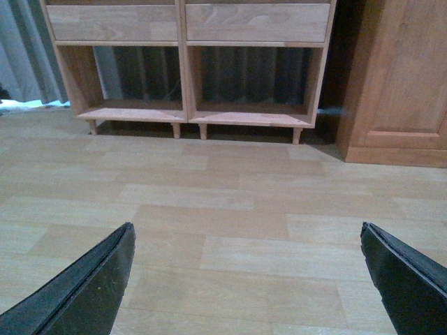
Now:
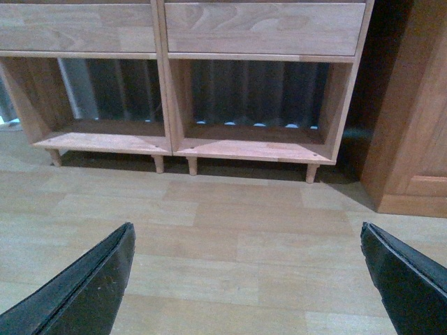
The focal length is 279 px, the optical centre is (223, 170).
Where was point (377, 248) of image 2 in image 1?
on the gripper
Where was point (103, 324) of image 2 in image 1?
on the gripper
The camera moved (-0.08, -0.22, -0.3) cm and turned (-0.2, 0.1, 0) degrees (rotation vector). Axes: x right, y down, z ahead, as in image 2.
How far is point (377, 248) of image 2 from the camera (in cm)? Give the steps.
Match in image 1: it moves with the camera, so can't triangulate
Estimated depth ≈ 9.1 cm
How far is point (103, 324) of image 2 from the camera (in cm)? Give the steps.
Match in image 1: it moves with the camera, so can't triangulate
Estimated depth ≈ 8.0 cm
